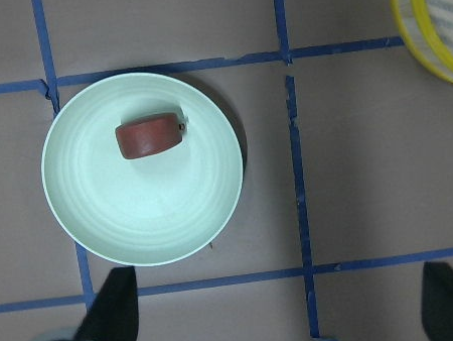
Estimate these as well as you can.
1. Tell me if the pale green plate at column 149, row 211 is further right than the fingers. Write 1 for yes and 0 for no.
0
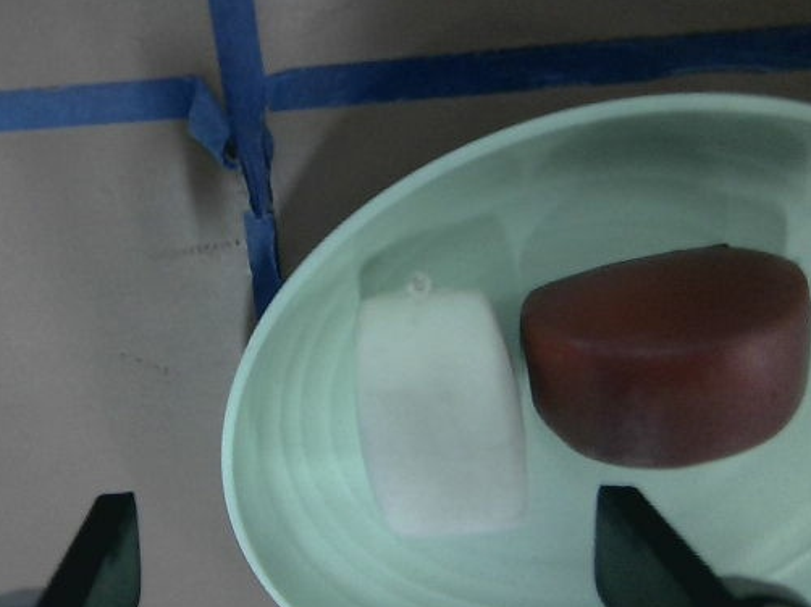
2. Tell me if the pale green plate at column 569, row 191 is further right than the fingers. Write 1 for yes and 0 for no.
1
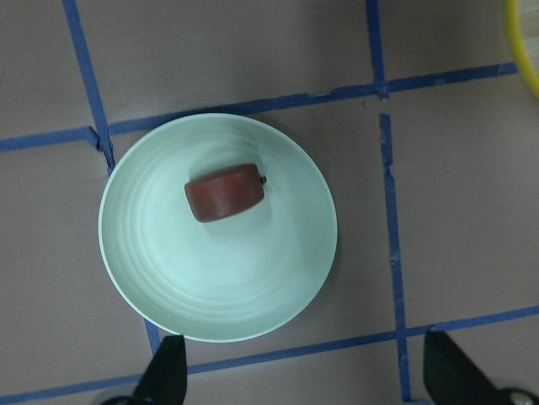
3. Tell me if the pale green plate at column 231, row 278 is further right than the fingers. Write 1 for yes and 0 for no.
0
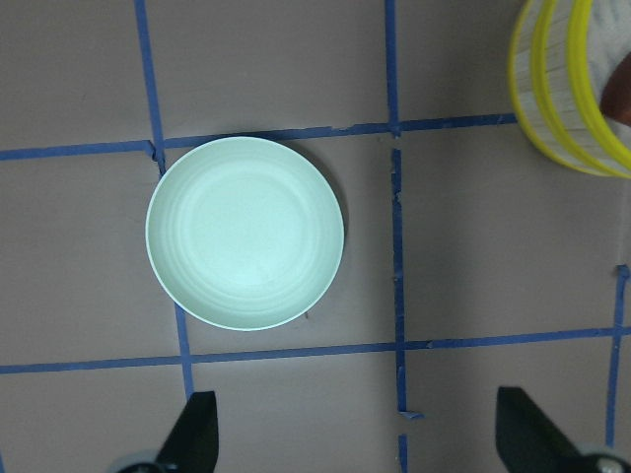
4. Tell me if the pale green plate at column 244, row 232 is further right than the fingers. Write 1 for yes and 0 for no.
0
